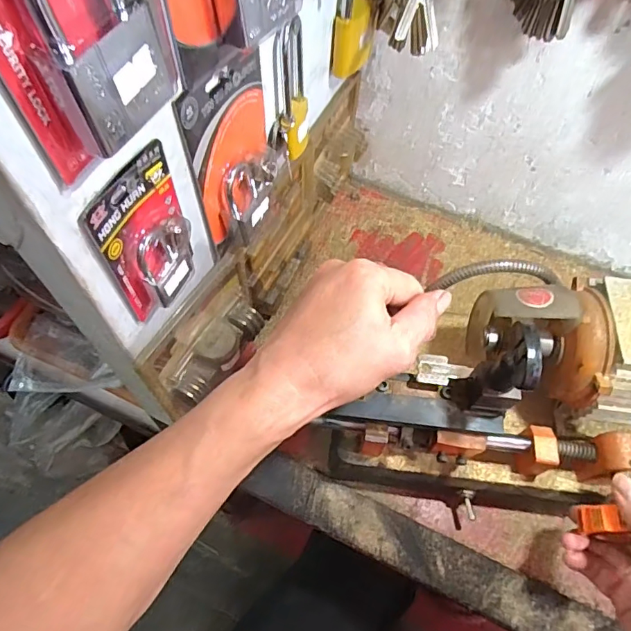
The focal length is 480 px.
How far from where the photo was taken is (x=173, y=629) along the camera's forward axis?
948 mm

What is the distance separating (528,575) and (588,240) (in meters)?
0.36

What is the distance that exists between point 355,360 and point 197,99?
16.7 centimetres

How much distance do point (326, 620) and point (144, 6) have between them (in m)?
0.54

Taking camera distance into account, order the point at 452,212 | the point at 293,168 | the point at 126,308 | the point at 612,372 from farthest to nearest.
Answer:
the point at 452,212 → the point at 293,168 → the point at 612,372 → the point at 126,308

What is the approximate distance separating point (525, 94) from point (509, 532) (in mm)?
402

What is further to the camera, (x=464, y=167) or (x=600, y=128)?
(x=464, y=167)

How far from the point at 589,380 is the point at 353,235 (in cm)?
32.5

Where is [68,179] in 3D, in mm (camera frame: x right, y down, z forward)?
(-104, -57, 202)

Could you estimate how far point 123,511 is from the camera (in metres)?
0.23

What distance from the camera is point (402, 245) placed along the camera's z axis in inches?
23.11

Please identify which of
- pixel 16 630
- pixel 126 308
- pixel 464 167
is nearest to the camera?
pixel 16 630

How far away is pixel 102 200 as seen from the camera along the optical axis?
0.738 feet

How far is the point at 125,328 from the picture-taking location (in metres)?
0.30

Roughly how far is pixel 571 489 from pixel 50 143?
428 millimetres

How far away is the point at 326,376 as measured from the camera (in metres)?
0.26

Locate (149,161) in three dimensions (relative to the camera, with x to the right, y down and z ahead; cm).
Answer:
(-8.4, -7.8, 24.5)

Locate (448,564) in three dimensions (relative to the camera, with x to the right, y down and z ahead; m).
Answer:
(0.111, 0.206, 0.400)

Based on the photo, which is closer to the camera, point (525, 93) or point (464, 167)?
point (525, 93)

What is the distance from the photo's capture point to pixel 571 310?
344 mm

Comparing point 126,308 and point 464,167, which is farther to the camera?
point 464,167

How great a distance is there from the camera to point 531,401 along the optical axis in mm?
421

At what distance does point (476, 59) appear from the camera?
45.2 centimetres
